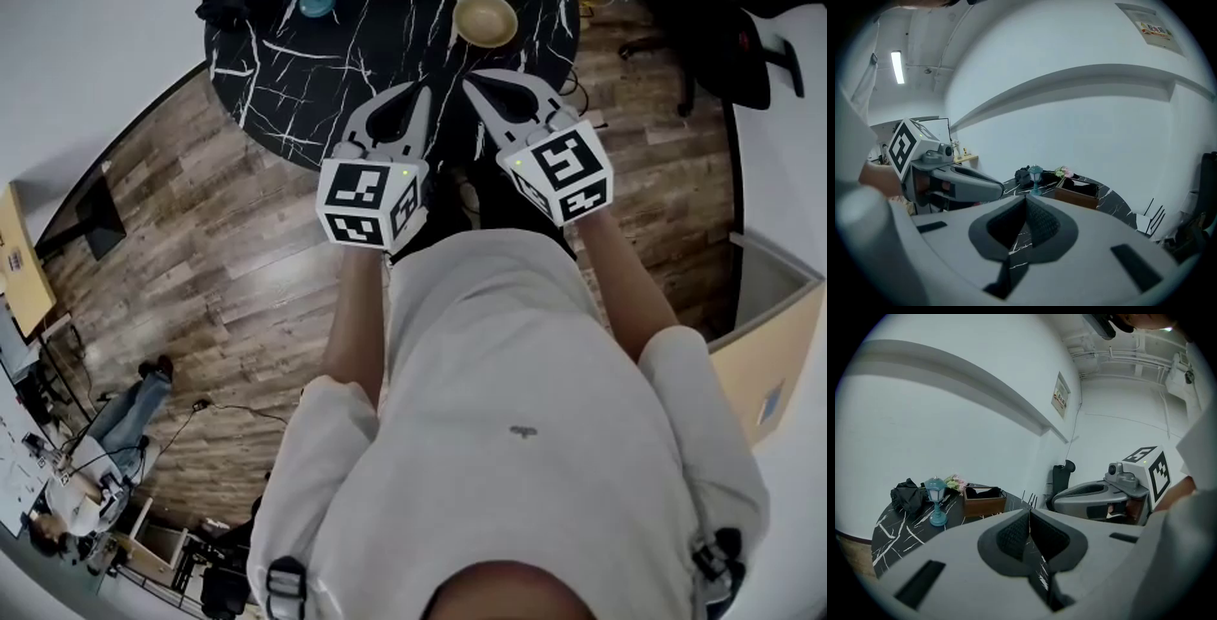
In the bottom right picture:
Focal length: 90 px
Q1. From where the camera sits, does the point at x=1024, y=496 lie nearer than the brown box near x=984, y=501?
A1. No.

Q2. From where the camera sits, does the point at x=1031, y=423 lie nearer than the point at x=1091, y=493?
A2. No.

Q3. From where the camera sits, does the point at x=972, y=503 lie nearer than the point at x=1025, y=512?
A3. No.

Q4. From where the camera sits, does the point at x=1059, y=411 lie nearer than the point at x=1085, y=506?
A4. No.

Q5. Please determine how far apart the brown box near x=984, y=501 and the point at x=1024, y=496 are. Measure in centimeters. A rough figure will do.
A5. 85

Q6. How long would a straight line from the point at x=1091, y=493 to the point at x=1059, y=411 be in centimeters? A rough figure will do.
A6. 130

